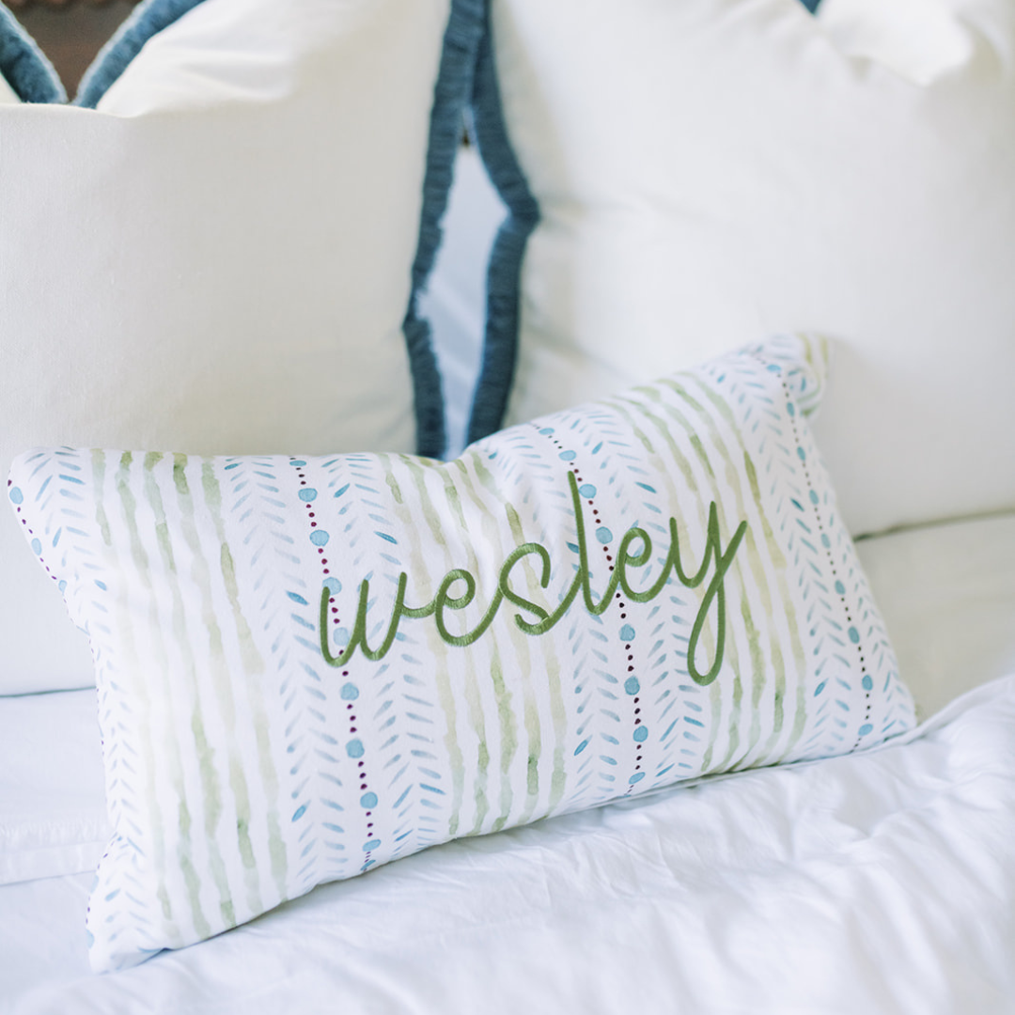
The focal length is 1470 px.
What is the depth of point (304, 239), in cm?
103.5
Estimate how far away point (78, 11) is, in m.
1.158
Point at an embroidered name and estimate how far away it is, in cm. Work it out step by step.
Location: (582, 585)
Opposite edges: (320, 621), (727, 569)
Size in pixels = √((727 - 320)² + (621 - 569)²) = 410 px
True size ≈ 25.6 cm
Distance from the camera = focal length · true size / size in pixels = 1470 · 25.6 / 410 = 91.8 cm
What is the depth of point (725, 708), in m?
0.945
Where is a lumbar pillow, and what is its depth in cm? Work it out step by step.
Location: (453, 636)
Opposite edges: (100, 710), (849, 545)
Size in pixels = √((849 - 100)² + (710 - 545)²) = 767 px
True size ≈ 46.9 cm
Distance from the camera = focal length · true size / size in pixels = 1470 · 46.9 / 767 = 89.9 cm
